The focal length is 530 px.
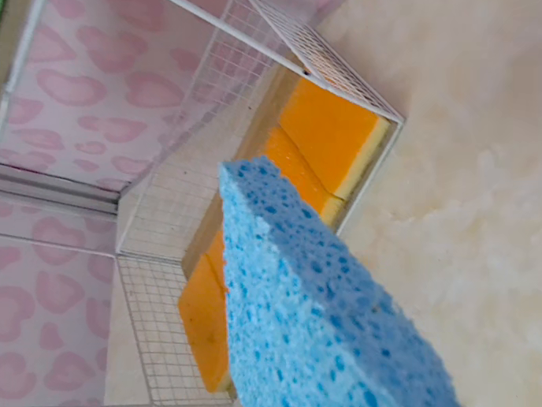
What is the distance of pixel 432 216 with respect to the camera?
1.211 ft

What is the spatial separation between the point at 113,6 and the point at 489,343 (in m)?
0.490

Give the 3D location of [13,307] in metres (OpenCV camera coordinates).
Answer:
(-0.345, 0.139, 0.864)

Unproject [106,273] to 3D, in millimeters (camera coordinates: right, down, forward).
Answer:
(-249, 107, 949)

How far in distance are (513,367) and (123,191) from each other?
0.743m

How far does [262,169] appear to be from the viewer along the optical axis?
15.1cm

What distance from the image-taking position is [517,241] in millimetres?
307

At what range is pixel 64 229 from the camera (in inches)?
36.92

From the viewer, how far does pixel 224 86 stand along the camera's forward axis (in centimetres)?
69.5

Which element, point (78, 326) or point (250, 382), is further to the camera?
point (78, 326)

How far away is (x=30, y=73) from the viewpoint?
705mm

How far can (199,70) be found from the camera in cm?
68.0

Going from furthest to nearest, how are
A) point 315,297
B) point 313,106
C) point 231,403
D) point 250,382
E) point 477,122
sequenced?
point 231,403 → point 313,106 → point 477,122 → point 250,382 → point 315,297

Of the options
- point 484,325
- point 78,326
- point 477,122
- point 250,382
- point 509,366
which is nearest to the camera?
point 250,382

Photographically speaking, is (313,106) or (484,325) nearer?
(484,325)

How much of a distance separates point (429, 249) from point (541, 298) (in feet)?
0.312

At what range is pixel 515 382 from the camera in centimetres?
29.0

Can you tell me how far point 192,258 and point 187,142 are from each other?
169 millimetres

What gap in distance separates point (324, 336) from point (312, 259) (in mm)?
21

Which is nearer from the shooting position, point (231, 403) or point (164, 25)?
point (231, 403)

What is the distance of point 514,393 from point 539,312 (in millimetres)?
48

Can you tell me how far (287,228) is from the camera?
0.128 meters

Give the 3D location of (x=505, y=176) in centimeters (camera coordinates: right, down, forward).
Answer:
(15.4, -1.7, 32.4)
